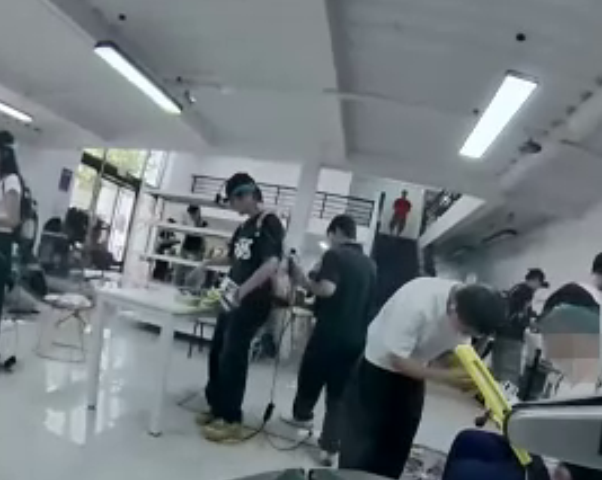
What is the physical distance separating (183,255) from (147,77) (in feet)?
7.034

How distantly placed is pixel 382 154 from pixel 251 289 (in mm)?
2891

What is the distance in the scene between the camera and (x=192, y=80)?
11.188 ft

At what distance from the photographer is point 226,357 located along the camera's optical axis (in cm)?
202.6

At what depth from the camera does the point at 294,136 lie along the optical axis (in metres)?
4.271

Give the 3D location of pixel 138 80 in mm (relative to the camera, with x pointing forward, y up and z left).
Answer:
(2786, 1432, 1390)

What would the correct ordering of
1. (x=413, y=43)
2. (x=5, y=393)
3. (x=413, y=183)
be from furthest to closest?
(x=413, y=183)
(x=413, y=43)
(x=5, y=393)

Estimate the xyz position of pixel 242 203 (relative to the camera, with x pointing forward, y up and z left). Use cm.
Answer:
(211.1, 22.7, 36.0)

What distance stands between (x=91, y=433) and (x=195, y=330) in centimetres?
225.4

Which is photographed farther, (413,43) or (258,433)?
(413,43)

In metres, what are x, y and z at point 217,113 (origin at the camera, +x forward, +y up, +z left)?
(4.045, 1.532, 0.988)

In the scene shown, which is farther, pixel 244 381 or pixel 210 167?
pixel 210 167

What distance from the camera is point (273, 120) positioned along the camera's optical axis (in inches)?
156.80

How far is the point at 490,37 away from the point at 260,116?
100.37 inches

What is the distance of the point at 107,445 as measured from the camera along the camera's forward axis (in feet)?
4.738

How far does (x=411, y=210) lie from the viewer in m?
4.674

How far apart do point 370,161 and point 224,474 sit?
146.88 inches

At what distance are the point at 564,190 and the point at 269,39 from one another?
12.183ft

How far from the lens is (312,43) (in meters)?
2.552

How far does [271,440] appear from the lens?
1884 mm

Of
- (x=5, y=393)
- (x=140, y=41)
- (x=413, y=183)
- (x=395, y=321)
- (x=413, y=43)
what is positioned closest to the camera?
(x=395, y=321)

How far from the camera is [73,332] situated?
3187mm

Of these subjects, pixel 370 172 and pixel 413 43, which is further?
pixel 370 172
